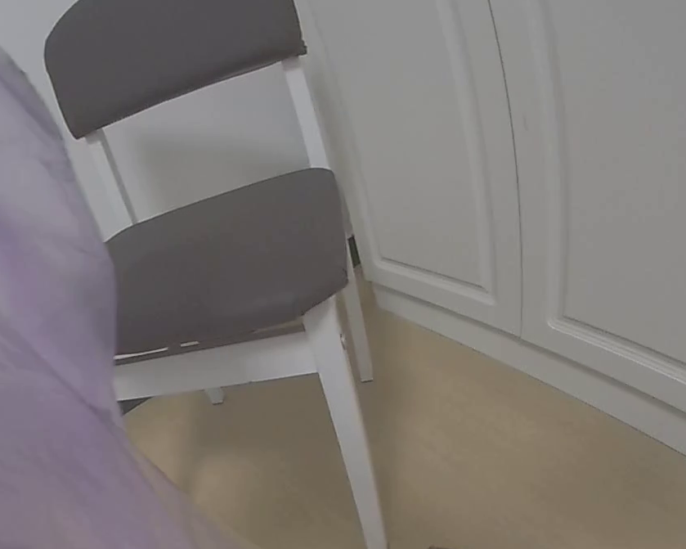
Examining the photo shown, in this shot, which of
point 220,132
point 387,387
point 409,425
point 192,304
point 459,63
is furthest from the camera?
point 220,132

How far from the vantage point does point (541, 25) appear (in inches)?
18.26

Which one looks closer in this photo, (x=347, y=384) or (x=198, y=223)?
(x=347, y=384)

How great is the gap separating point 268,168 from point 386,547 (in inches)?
33.06

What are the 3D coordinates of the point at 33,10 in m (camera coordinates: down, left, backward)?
(-0.547, 0.546, -0.616)

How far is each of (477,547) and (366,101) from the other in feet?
2.324

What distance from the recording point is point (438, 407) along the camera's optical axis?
2.442 feet

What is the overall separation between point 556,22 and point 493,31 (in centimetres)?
8.5

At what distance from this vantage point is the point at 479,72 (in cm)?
56.0

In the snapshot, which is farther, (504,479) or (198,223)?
(504,479)

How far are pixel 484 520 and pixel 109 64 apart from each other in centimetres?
84.4

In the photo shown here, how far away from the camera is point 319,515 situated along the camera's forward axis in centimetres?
58.8

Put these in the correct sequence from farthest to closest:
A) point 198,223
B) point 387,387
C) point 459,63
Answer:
point 387,387
point 459,63
point 198,223

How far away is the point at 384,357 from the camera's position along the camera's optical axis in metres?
0.896

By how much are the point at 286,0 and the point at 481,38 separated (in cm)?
25.2

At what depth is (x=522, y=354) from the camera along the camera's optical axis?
754mm

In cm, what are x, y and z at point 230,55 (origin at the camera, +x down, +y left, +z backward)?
(-30.4, 13.7, -54.5)

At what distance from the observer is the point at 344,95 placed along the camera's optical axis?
770 millimetres

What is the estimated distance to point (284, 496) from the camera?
0.628m

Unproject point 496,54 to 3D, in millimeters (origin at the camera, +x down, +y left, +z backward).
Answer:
(-278, -204, -527)

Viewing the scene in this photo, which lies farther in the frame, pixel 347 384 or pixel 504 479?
pixel 504 479

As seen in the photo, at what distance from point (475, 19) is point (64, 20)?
0.574 m

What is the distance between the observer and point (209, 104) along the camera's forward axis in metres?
0.894
